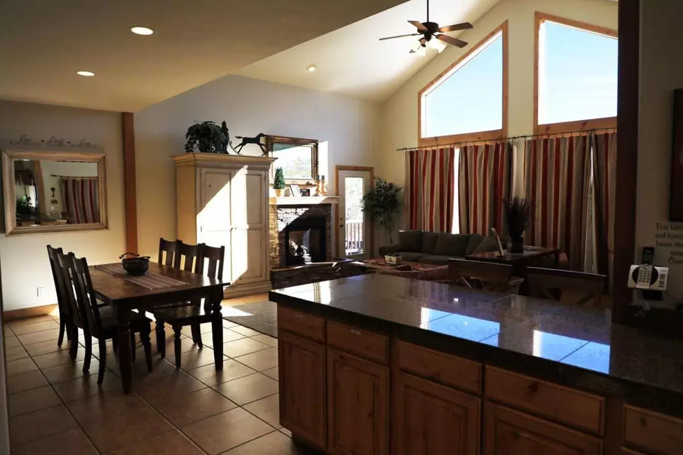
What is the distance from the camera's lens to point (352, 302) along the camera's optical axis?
7.71ft

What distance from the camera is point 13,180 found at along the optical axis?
537cm

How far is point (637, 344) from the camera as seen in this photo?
66.3 inches

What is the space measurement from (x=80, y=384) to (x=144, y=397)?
632mm

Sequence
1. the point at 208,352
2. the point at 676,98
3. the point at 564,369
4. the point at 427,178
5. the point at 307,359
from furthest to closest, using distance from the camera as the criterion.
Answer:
the point at 427,178, the point at 208,352, the point at 307,359, the point at 676,98, the point at 564,369

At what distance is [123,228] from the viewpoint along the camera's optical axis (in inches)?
243

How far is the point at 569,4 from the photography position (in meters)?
6.68

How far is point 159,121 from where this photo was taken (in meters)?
6.41

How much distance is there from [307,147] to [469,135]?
277 cm

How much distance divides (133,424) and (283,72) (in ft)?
19.3

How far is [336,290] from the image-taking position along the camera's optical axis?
265 cm

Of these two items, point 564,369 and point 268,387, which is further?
point 268,387

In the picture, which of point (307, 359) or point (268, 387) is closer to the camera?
point (307, 359)

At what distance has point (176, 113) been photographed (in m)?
6.56

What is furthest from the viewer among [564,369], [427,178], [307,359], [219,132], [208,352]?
[427,178]

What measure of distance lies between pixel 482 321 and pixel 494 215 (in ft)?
19.8

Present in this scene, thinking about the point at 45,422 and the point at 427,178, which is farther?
the point at 427,178

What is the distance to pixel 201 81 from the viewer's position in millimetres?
4516

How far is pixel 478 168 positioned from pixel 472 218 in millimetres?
852

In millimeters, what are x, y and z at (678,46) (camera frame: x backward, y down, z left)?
(-1817, -699, -1298)

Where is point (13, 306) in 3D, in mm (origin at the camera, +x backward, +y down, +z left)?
(-5492, 925, 3815)

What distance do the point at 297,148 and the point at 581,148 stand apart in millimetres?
4344

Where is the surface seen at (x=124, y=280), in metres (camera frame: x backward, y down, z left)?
(-3.92, 0.44, 1.80)
